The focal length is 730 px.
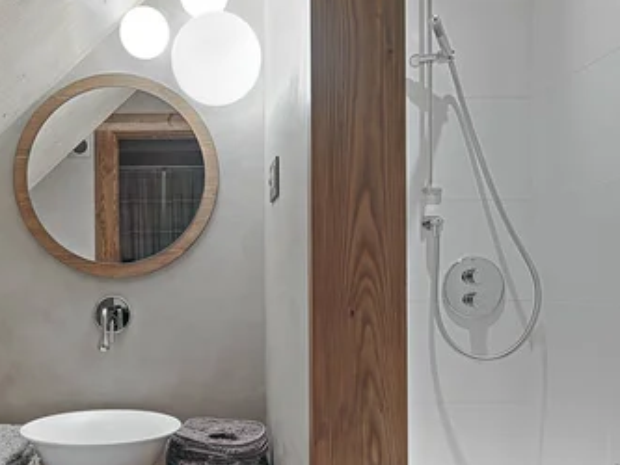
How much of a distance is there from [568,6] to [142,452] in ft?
5.55

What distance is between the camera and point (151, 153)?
2.36 m

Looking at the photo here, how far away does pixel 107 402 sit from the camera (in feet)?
7.51

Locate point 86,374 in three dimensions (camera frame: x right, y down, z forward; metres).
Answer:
(-0.73, 0.47, 2.29)

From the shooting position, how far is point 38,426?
1.92 meters

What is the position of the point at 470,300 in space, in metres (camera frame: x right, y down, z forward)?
(0.48, 0.21, 2.27)

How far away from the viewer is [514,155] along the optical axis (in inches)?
92.8

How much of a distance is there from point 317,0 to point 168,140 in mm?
1200

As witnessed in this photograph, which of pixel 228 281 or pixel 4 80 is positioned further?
pixel 228 281

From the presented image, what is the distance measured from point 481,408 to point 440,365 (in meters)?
0.18

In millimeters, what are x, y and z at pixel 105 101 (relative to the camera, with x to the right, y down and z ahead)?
(-673, -431, 2353)

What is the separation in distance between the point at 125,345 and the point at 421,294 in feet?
3.15

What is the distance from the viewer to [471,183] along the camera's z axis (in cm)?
233

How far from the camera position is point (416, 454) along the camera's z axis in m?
2.23

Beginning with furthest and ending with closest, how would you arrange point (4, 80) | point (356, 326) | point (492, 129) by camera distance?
point (492, 129), point (4, 80), point (356, 326)

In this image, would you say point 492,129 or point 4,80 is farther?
point 492,129

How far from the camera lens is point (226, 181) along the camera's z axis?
2.39 metres

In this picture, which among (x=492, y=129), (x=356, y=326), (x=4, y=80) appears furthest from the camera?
(x=492, y=129)

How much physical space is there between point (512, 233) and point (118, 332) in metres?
1.26

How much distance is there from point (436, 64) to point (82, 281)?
1309mm

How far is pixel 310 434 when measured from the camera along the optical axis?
4.15 ft

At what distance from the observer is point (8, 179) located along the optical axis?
7.59ft

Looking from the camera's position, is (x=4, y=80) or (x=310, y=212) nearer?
(x=310, y=212)
